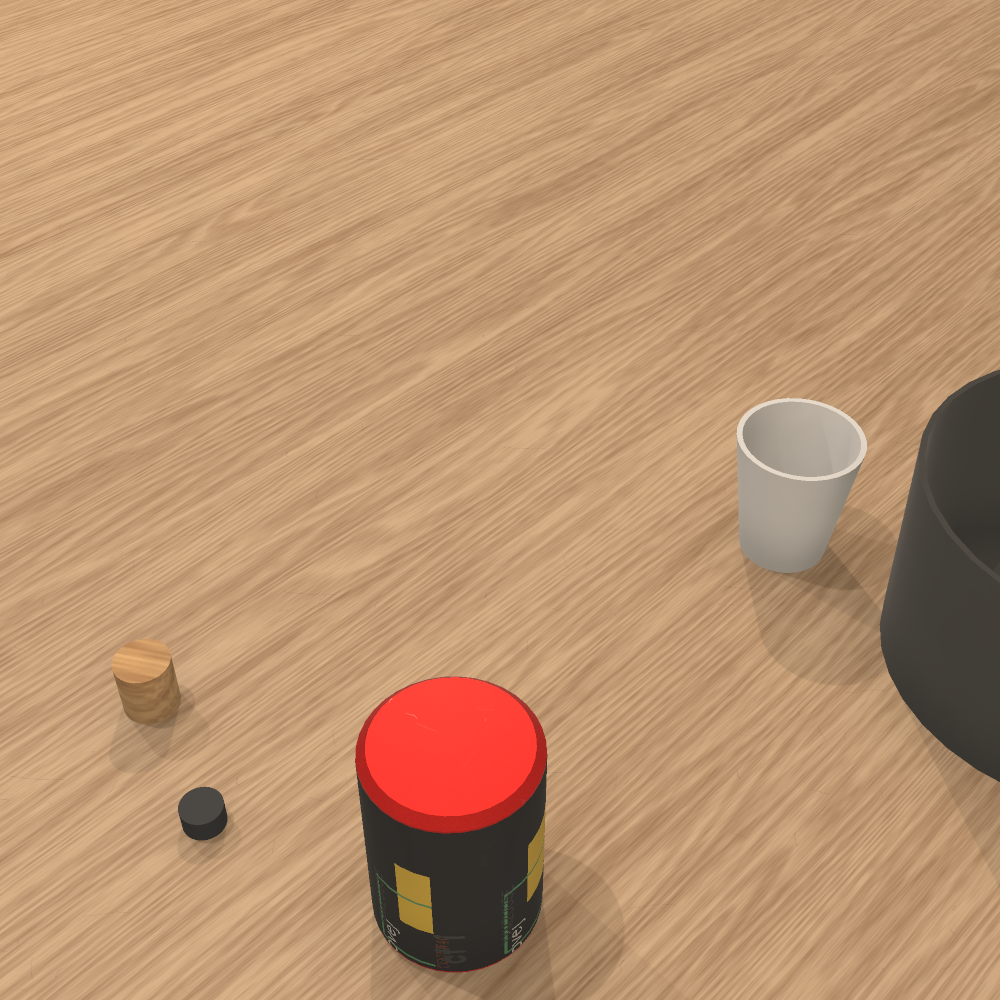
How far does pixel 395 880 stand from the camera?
0.539 meters

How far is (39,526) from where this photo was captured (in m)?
0.777

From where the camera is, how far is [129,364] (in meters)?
0.889

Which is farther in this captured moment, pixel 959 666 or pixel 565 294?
pixel 565 294

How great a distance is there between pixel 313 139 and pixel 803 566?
582mm

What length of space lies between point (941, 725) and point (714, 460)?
8.77 inches

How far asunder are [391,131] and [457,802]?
0.741 metres

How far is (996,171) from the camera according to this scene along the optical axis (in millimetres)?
1070

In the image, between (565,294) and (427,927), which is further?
(565,294)

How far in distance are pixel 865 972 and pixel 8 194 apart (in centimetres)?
82.8

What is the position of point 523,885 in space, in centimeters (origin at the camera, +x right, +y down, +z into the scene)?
(0.9, 15.4, 55.1)

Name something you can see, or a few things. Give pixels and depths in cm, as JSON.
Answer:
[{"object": "cup", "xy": [787, 503], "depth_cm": 70.6}, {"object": "can", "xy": [453, 821], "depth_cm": 50.4}]

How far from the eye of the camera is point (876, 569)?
75.1 centimetres

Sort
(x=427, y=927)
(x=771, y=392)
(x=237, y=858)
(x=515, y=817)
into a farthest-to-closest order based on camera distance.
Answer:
1. (x=771, y=392)
2. (x=237, y=858)
3. (x=427, y=927)
4. (x=515, y=817)

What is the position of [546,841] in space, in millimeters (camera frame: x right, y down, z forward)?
(21, 155, 624)

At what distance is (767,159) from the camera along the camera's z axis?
1.085 metres

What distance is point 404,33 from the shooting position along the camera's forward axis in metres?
1.258

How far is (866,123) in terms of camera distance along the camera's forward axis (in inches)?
44.43
